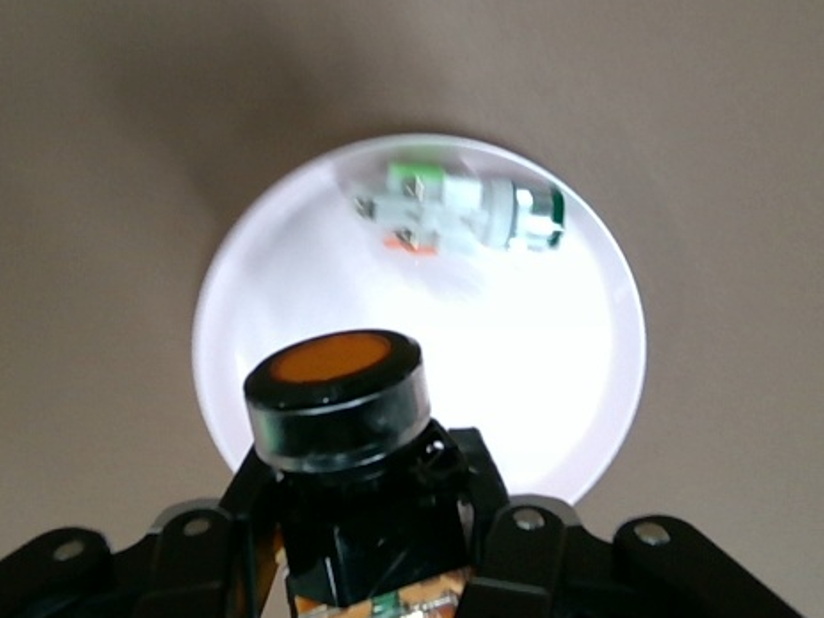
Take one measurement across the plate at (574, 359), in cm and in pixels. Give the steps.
Physical size ≈ 18.0 cm
Opposite edges: (202, 289), (645, 333)
Size in the image = √((645 - 202)² + (333 - 289)²) = 445 px
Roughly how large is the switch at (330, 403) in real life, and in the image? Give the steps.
Physical size ≈ 3.3 cm
Opposite edges: (248, 420), (424, 385)
Size in the image = √((424 - 248)² + (420 - 385)²) = 179 px
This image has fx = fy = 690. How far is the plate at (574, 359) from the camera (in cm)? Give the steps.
Distance = focal length · physical size / size in the image = 690 · 18.0 / 445 = 27.9 cm
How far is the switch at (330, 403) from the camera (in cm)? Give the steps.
Distance = focal length · physical size / size in the image = 690 · 3.3 / 179 = 12.7 cm
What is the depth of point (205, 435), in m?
0.302
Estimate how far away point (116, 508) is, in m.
0.306
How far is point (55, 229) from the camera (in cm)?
28.3
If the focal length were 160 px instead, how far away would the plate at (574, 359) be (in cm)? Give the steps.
Distance = focal length · physical size / size in the image = 160 · 18.0 / 445 = 6.5 cm
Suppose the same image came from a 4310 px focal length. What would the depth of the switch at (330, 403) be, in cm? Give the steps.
Distance = focal length · physical size / size in the image = 4310 · 3.3 / 179 = 79.5 cm
